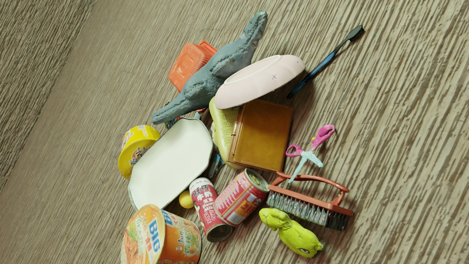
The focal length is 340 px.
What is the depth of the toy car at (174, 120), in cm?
96.1
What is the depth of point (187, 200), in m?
0.74
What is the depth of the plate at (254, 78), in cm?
65.5
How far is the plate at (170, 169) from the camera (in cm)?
79.0
